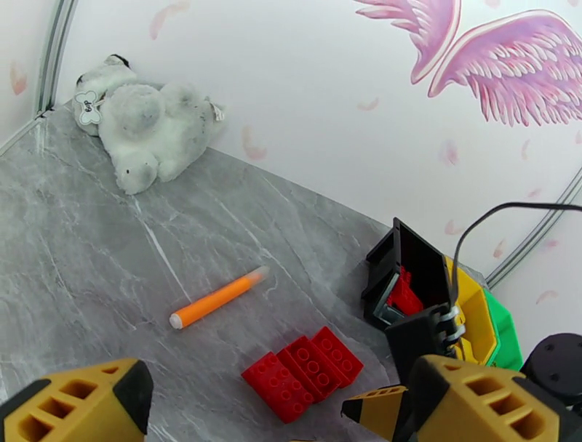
the point at 330,136 depth estimate - 49.2 centimeters.
the point at 316,296 observed depth - 37.4 centimeters.
viewer distance to the point at 387,228 - 60.7 centimeters.
the point at 145,17 to the point at 330,136 dist - 36.7 centimeters.
further back: the point at 142,102 or the point at 60,323 - The point at 142,102.
the point at 145,17 z-depth - 34.1 centimeters.
the point at 337,179 depth - 54.6 centimeters.
